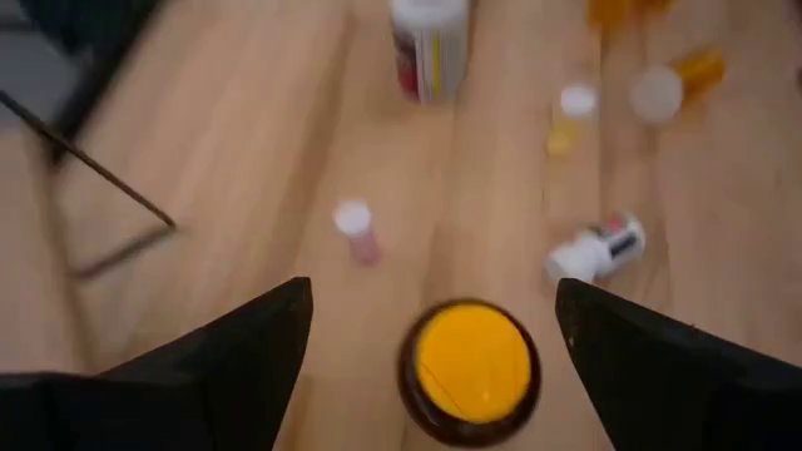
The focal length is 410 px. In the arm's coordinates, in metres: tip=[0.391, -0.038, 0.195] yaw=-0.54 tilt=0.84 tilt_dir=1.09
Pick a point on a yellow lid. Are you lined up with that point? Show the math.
Yellow lid: pixel (471, 361)
Where the gripper would land if lowered vertically: (439, 353)
Offset right in the picture ≈ 0.013 m
Offset up in the picture ≈ -0.004 m
Picture right, in the arm's axes = (cos(yaw), sin(yaw)) = (cos(-0.54), sin(-0.54)) = (0.858, -0.514)
Picture up, in the arm's axes = (-sin(yaw), cos(yaw)) = (0.514, 0.858)
Move = offset right × picture right + offset up × picture up = 0.013 × (0.858, -0.514) + (-0.004) × (0.514, 0.858) = (0.009, -0.010) m
New position = tip + move = (0.391, -0.038) + (0.009, -0.010) = (0.400, -0.048) m
Length of the move = √(0.009² + (-0.010)²) = 0.013 m
Lined up (within 0.02 m)? 0.013 < 0.02, so yes
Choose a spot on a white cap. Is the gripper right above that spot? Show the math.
White cap: pixel (656, 94)
Where the gripper would land if lowered vertically: (439, 353)
Offset right in the picture ≈ 0.203 m
Offset up in the picture ≈ 0.238 m
Picture right, in the arm's axes = (cos(yaw), sin(yaw)) = (cos(-0.54), sin(-0.54)) = (0.858, -0.514)
Picture up, in the arm's axes = (-sin(yaw), cos(yaw)) = (0.514, 0.858)
Move = offset right × picture right + offset up × picture up = 0.203 × (0.858, -0.514) + 0.238 × (0.514, 0.858) = (0.297, 0.100) m
New position = tip + move = (0.391, -0.038) + (0.297, 0.100) = (0.688, 0.062) m
Length of the move = √(0.297² + 0.100²) = 0.313 m
Lined up (within 0.02 m)? 0.313 ≥ 0.02, so no
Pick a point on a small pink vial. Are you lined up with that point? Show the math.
Small pink vial: pixel (352, 214)
Where the gripper would land if lowered vertically: (439, 353)
Offset right in the picture ≈ -0.056 m
Offset up in the picture ≈ 0.110 m
Picture right, in the arm's axes = (cos(yaw), sin(yaw)) = (cos(-0.54), sin(-0.54)) = (0.858, -0.514)
Picture up, in the arm's axes = (-sin(yaw), cos(yaw)) = (0.514, 0.858)
Move = offset right × picture right + offset up × picture up = -0.056 × (0.858, -0.514) + 0.110 × (0.514, 0.858) = (0.008, 0.123) m
New position = tip + move = (0.391, -0.038) + (0.008, 0.123) = (0.399, 0.085) m
Length of the move = √(0.008² + 0.123²) = 0.123 m
Lined up (within 0.02 m)? 0.123 ≥ 0.02, so no
